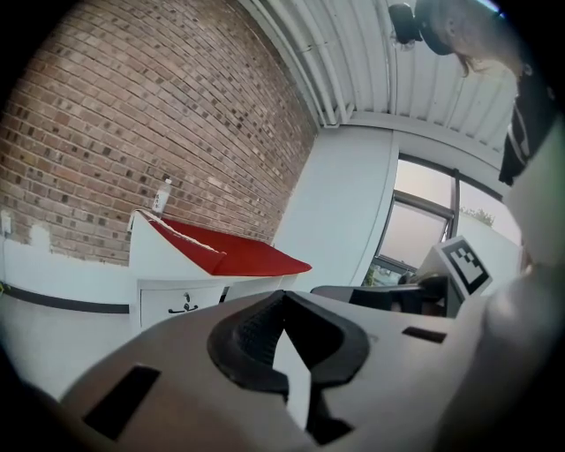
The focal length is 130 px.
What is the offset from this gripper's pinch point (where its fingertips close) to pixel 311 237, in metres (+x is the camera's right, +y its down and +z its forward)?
(0.332, 0.093, 1.368)

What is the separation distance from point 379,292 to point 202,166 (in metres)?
1.023

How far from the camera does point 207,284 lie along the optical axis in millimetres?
436

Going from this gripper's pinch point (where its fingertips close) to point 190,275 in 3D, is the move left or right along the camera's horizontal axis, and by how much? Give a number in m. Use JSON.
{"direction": "left", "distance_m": 0.266}

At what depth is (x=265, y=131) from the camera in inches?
42.03

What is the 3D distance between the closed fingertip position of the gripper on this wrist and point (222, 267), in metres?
0.429

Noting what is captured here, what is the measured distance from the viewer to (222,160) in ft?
2.865

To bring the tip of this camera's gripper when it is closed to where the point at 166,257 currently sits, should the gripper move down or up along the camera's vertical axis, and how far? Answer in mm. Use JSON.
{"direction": "down", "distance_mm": 50}

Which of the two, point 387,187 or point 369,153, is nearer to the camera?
point 387,187

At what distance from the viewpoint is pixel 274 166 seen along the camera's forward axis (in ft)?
4.336

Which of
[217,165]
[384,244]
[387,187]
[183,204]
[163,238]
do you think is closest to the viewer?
[163,238]

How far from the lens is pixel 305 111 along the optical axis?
4.584ft

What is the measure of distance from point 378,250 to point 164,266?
1.812 m

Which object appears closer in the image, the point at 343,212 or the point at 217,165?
the point at 217,165

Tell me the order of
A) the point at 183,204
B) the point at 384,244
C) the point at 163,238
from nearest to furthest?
the point at 163,238 → the point at 183,204 → the point at 384,244

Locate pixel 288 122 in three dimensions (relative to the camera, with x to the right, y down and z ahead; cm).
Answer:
(7.9, -111.4, 123.8)

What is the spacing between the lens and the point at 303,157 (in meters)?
1.668

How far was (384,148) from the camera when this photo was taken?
128.8cm

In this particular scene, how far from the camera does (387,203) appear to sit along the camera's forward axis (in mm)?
1179

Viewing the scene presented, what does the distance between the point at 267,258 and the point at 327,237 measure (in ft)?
2.555

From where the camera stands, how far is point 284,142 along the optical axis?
4.311 ft

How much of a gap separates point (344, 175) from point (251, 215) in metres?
1.188

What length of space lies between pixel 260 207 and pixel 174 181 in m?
0.831

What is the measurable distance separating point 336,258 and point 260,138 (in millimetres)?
1370

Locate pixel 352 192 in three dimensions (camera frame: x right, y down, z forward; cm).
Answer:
(80.7, -37.2, 137.8)

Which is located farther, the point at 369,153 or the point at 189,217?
the point at 369,153

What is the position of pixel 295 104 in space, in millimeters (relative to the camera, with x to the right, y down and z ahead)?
(164, -1377, 1217)
